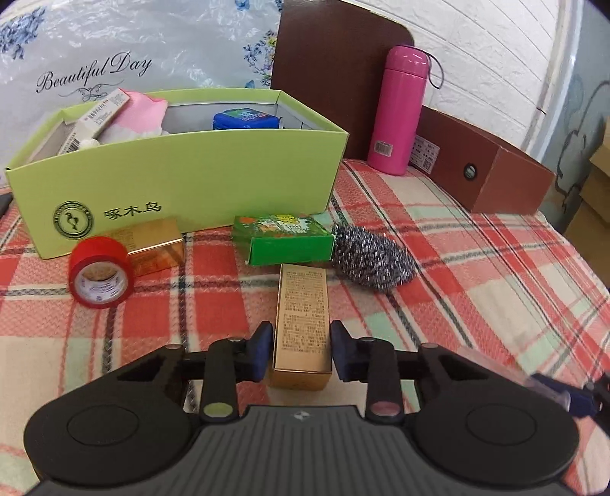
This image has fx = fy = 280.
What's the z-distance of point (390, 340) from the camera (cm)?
About 19 centimetres
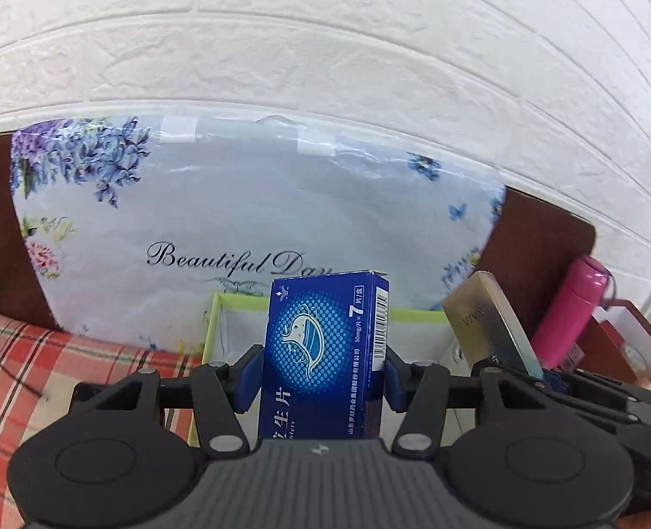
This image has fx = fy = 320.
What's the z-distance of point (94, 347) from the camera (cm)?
About 30 centimetres
